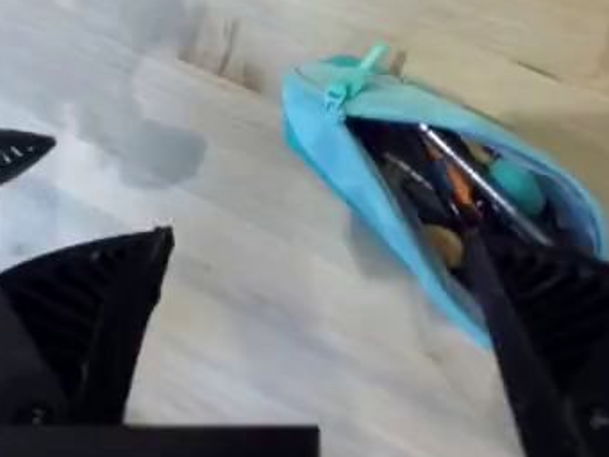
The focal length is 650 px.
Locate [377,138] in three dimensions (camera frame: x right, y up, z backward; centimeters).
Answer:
(4.9, 6.0, -43.1)

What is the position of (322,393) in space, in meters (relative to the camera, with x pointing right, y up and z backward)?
(0.013, -0.122, -0.494)

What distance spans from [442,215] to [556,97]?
0.111 metres

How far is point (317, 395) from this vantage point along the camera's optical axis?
49.5 cm

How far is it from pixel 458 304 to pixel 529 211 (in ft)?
0.294

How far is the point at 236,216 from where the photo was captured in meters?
0.499

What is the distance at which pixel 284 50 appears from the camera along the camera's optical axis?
1.557 ft

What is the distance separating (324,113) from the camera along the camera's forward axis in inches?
14.99

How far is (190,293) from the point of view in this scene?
0.516 meters

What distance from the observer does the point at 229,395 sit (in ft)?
1.689

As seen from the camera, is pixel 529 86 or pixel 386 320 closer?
pixel 529 86

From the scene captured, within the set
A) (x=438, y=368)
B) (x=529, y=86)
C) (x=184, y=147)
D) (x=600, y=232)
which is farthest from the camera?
(x=184, y=147)

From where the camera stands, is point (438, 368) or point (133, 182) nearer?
point (438, 368)

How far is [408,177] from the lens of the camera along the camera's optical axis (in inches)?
16.94

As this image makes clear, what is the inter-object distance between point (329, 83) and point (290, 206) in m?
0.125

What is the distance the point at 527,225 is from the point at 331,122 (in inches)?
5.40

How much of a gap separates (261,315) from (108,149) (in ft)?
0.595

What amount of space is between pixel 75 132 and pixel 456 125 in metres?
0.321

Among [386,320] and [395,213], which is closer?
[395,213]

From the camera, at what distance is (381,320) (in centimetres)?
47.6

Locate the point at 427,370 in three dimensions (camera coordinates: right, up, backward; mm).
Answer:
(88, -100, -470)

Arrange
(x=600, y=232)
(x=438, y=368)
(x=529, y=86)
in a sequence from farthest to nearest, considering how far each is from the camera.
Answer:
(x=438, y=368) > (x=529, y=86) > (x=600, y=232)

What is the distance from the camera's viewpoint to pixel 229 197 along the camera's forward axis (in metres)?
0.499
